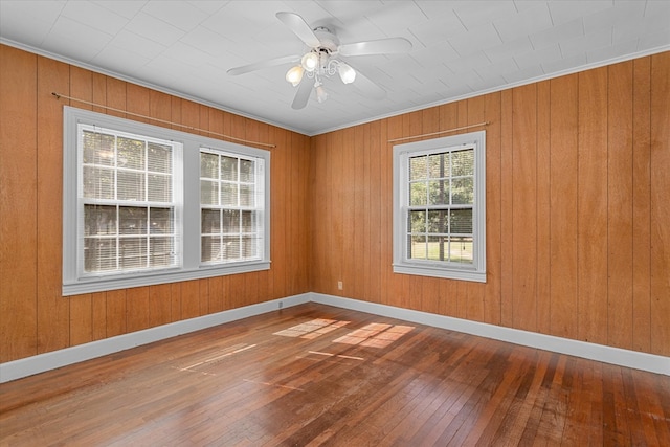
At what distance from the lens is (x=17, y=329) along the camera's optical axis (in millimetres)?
2771

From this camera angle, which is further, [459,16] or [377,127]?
[377,127]

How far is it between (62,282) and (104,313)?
486 millimetres

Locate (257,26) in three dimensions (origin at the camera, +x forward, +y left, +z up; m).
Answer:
(2.52, 0.60, 1.52)

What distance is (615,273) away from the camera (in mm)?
3051

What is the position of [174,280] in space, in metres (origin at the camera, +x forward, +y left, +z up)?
(3.81, 1.88, -0.66)

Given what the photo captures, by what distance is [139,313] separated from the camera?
11.5ft

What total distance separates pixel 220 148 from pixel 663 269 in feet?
15.7

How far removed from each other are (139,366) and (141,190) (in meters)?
1.82

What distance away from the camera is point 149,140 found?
365cm

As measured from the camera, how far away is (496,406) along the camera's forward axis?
236cm

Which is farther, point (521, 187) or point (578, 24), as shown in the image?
point (521, 187)

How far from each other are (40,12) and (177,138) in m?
1.61

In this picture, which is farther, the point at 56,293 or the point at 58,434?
the point at 56,293

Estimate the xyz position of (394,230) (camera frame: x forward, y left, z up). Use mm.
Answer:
(4574, -828, -103)

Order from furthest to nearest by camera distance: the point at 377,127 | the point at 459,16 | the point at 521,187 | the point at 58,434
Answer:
the point at 377,127 → the point at 521,187 → the point at 459,16 → the point at 58,434

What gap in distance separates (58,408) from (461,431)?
2.78 m

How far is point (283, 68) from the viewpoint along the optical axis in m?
3.19

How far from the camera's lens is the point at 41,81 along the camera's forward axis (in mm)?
2908

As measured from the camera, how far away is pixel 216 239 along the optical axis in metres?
4.32

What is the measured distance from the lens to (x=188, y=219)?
3951mm

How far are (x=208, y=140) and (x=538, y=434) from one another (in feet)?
14.0

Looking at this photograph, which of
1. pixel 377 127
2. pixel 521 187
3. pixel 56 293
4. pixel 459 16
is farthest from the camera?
pixel 377 127
